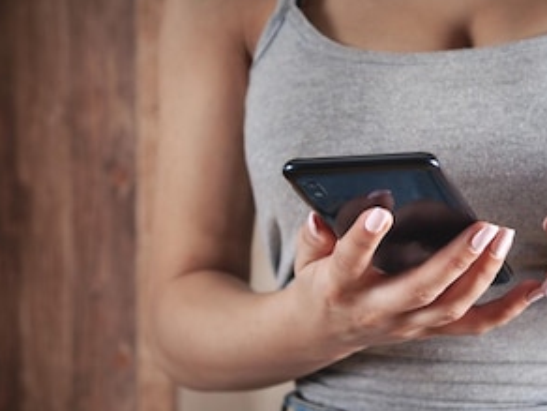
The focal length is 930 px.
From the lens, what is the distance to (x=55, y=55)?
6.01ft

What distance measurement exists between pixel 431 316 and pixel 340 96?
0.27m

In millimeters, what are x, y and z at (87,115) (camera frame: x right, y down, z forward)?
(-352, -171, 1846)

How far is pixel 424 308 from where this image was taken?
0.64 m

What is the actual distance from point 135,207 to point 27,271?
0.78 ft

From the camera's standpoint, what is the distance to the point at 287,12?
3.01ft

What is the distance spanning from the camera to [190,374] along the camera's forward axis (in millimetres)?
951

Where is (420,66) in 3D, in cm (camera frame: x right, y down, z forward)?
(13, -12, 83)

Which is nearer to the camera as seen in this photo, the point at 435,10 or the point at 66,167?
the point at 435,10

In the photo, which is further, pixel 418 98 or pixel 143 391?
pixel 143 391

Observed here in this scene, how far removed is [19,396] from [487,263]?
146 centimetres

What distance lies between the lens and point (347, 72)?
85cm

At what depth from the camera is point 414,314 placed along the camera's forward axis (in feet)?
2.12

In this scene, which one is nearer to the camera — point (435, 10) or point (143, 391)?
point (435, 10)

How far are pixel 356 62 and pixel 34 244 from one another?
1149 millimetres

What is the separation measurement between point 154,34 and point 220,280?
989 millimetres

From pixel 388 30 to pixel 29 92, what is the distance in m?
1.10

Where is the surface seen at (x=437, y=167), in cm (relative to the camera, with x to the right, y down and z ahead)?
(9, -2, 54)

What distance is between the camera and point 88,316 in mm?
1867

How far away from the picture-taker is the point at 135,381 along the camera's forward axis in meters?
1.89

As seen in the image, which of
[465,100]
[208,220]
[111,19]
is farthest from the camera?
[111,19]

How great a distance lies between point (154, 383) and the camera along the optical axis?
1902mm

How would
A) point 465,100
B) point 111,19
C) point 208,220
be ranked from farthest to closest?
point 111,19, point 208,220, point 465,100
